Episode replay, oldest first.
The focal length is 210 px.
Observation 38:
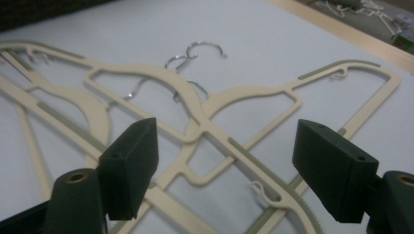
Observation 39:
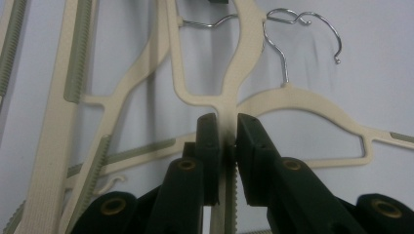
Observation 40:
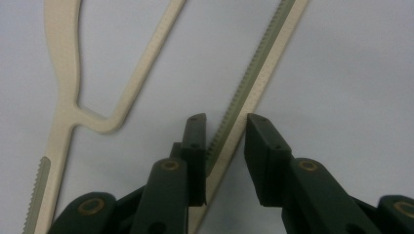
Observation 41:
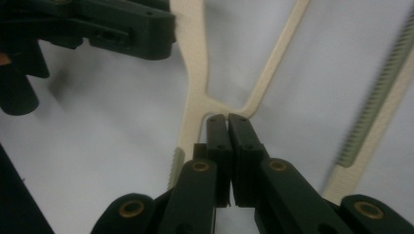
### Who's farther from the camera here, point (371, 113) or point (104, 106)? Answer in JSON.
{"value": "point (104, 106)"}

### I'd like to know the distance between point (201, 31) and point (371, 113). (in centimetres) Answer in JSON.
{"value_cm": 9.1}

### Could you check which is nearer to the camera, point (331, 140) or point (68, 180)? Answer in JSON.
{"value": "point (331, 140)"}

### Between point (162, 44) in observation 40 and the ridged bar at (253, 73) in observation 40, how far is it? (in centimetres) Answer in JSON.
{"value_cm": 4.1}

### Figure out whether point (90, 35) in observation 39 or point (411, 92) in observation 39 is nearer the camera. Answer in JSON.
{"value": "point (90, 35) in observation 39"}

